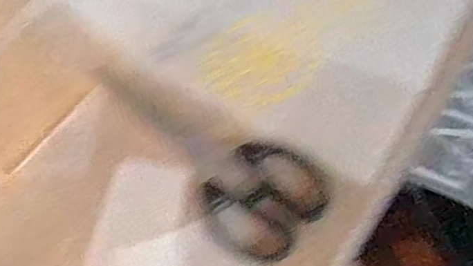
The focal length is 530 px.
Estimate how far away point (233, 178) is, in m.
0.32
